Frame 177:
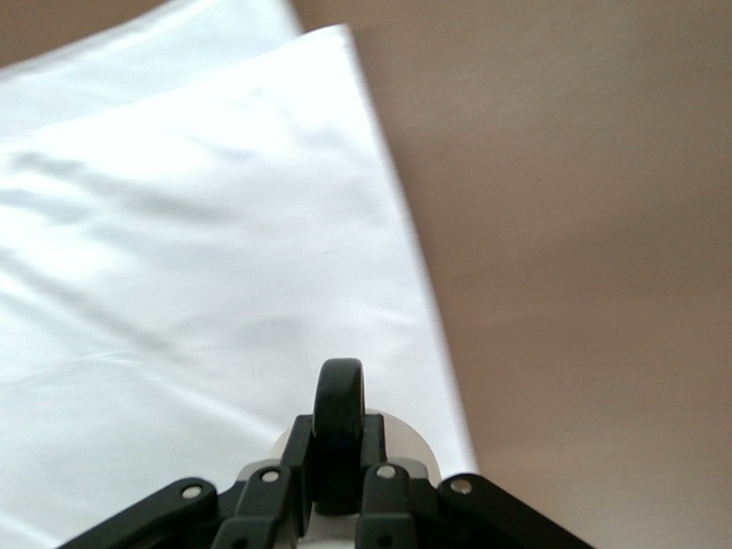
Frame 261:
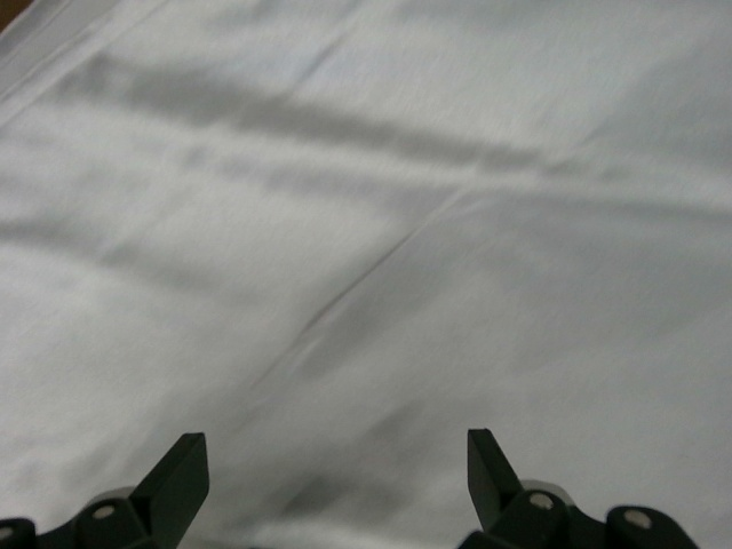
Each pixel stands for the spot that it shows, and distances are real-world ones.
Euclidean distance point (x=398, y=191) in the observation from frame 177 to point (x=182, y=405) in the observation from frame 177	0.22 m
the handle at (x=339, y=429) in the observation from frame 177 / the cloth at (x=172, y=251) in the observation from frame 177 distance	0.20 m
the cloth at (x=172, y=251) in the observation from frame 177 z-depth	0.29 m
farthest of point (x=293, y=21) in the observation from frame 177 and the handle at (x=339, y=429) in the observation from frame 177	point (x=293, y=21) in the observation from frame 177
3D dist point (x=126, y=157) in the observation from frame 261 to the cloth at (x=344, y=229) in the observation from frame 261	0.09 m
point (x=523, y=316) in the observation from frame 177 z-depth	0.28 m
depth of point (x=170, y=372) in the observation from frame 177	0.31 m
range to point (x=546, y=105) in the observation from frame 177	0.24 m
